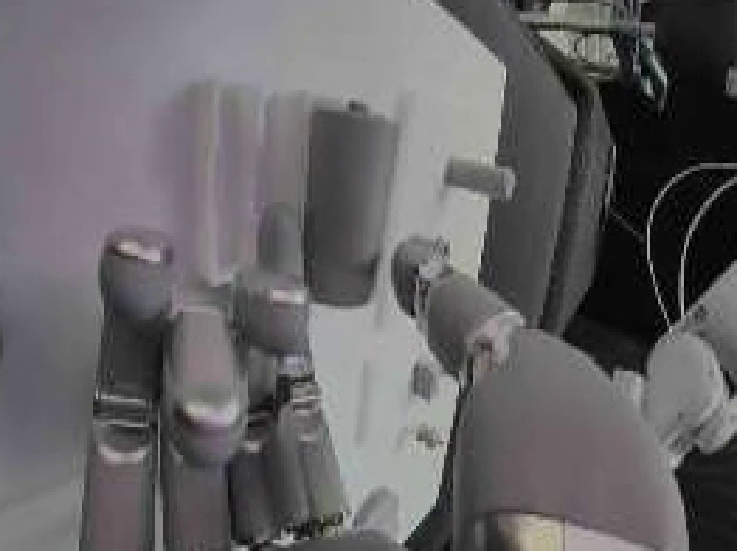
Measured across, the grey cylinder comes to 3.3 centimeters.
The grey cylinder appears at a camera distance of 13.4 centimeters.
